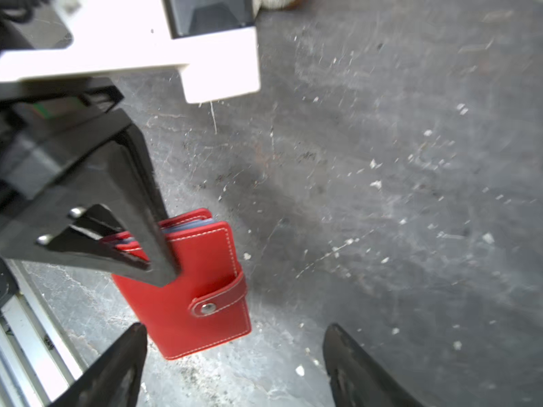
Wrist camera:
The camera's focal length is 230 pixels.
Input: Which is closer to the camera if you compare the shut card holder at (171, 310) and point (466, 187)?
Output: the shut card holder at (171, 310)
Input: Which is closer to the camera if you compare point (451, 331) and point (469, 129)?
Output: point (451, 331)
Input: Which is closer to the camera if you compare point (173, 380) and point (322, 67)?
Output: point (173, 380)
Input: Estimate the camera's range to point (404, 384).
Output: 0.225 metres
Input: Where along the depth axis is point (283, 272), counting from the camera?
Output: 0.253 metres
